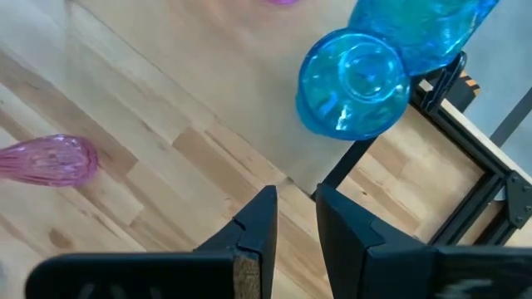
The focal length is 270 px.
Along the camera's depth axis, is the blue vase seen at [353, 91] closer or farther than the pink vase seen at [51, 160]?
Closer.
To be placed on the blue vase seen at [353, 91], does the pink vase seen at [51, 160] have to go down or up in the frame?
Up.
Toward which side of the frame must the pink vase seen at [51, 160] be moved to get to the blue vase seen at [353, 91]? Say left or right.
Right.
